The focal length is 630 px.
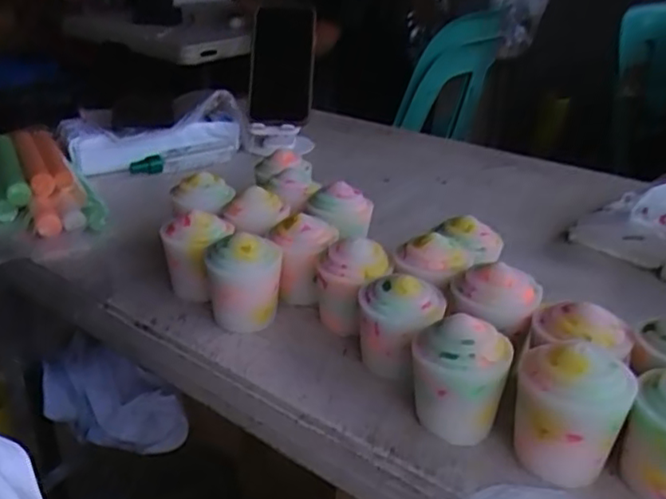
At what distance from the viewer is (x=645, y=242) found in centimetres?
60.5

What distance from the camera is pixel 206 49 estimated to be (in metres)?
1.52

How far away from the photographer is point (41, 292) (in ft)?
1.90

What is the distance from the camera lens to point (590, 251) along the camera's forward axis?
63.5 cm

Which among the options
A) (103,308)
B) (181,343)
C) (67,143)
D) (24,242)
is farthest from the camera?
(67,143)

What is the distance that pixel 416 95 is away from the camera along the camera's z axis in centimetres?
164.4

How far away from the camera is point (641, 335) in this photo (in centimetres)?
39.5

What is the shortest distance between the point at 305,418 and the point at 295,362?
54 millimetres

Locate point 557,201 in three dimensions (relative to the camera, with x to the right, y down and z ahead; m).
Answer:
(0.271, -0.058, 0.787)

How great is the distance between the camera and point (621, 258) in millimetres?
617

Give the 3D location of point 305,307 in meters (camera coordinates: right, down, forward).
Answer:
(-0.022, 0.047, 0.514)

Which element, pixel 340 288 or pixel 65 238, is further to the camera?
pixel 65 238

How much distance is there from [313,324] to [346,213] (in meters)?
0.10

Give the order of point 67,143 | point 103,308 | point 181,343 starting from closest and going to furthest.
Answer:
point 181,343 < point 103,308 < point 67,143

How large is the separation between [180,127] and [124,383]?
0.36 metres

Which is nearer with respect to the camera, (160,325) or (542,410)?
(542,410)

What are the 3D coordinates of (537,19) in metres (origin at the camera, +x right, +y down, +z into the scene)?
(0.674, -0.759, 2.141)

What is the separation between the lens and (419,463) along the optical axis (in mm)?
373

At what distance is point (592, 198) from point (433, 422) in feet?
1.58

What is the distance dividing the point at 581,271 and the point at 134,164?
515mm

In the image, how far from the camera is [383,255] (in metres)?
0.47

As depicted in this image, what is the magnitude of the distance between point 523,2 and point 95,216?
68.13 inches

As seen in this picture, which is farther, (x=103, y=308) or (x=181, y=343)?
(x=103, y=308)
